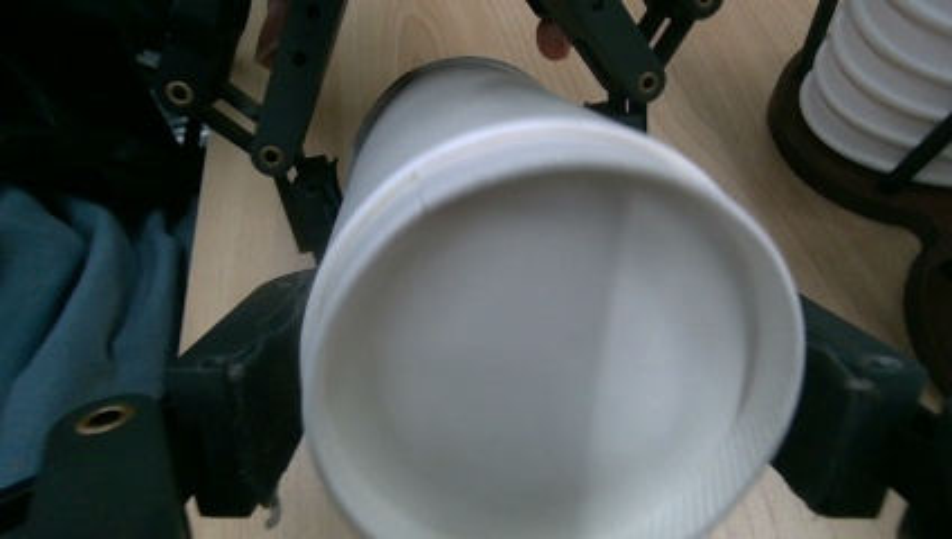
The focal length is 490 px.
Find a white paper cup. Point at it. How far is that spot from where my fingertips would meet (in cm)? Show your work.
Where the fingertips would meet: at (513, 297), depth: about 11.2 cm
White paper cup: at (553, 335), depth: about 6.0 cm
Forward = object depth - fingertip depth = 6.0 - 11.2 = -5.2 cm
Right of the fingertips: about 0.1 cm
Down from the fingertips: about 0.2 cm
Distance = sqrt(forward^2 + right^2 + down^2) = sqrt((-5.2)^2 + 0.1^2 + 0.2^2) = 5.2 cm
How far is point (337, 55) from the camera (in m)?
0.295
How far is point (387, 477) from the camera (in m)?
0.064
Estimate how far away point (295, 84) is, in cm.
11.3
